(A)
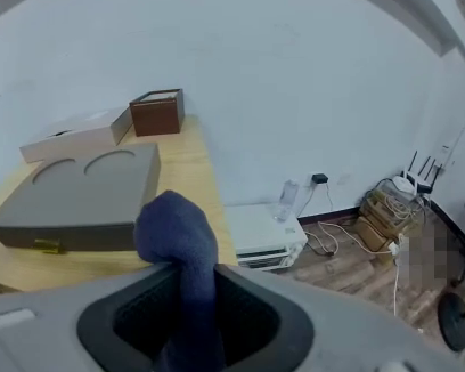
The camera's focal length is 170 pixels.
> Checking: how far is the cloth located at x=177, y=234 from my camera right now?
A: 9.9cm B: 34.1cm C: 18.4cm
A
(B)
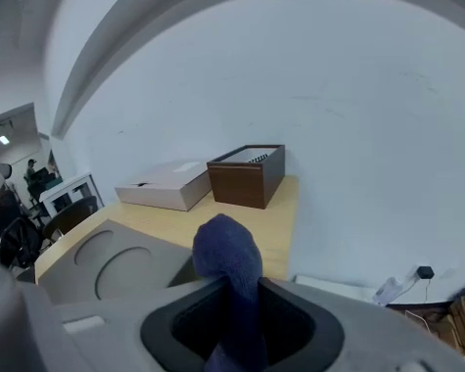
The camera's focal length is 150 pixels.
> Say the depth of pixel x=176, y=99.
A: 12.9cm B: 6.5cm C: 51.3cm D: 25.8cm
C
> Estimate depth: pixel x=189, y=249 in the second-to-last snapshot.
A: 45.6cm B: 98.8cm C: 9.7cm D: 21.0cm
C
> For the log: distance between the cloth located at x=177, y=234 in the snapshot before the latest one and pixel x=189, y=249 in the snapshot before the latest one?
1.2cm
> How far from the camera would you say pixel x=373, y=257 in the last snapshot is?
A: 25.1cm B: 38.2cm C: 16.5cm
B
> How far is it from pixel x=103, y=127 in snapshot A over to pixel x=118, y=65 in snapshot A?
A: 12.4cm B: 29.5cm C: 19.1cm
B
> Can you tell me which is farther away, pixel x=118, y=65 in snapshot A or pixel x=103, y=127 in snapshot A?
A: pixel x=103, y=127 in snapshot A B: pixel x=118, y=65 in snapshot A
B
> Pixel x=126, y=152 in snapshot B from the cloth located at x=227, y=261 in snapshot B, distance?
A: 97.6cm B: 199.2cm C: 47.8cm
A
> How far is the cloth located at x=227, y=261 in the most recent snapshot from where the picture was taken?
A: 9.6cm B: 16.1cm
A
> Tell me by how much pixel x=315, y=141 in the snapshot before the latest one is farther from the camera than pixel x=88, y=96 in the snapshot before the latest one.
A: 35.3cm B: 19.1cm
A
